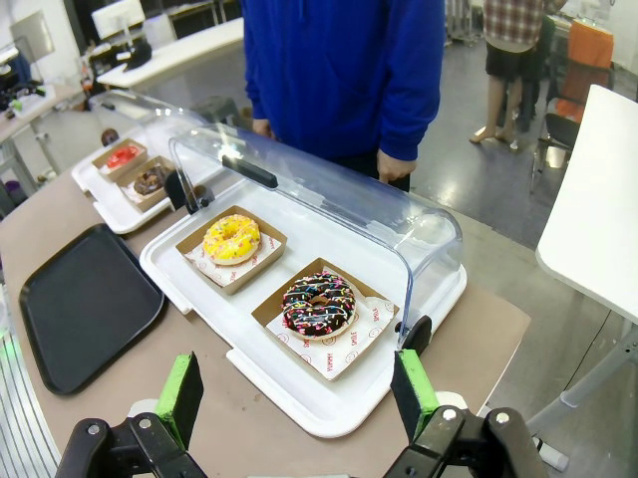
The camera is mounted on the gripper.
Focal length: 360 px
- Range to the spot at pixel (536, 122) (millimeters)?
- about 2537 millimeters
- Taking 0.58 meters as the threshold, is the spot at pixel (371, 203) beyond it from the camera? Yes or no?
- no
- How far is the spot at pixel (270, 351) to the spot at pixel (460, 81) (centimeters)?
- about 378.9 centimeters
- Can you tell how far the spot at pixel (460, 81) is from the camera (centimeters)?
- about 334.1 centimeters
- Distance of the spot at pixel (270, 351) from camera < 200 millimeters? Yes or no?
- no
